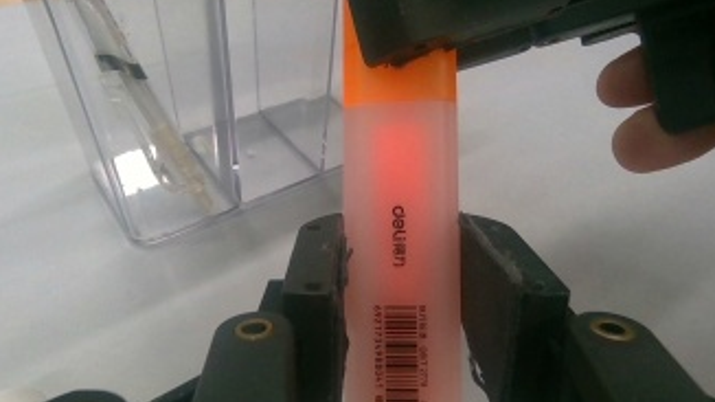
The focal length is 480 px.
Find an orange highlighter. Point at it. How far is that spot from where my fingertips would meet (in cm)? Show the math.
Where the fingertips would meet: pixel (395, 256), depth ≈ 11.2 cm
Orange highlighter: pixel (402, 389), depth ≈ 8.9 cm
Ahead = object depth - fingertip depth = 8.9 - 11.2 = -2.3 cm
Right of the fingertips ≈ -0.1 cm
Down from the fingertips ≈ 2.4 cm
Straight-line distance = √(ahead² + right² + down²) = √((-2.3)² + (-0.1)² + 2.4²) = 3.3 cm
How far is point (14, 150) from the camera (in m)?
0.212
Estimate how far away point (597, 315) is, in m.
0.072
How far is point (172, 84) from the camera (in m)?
0.143
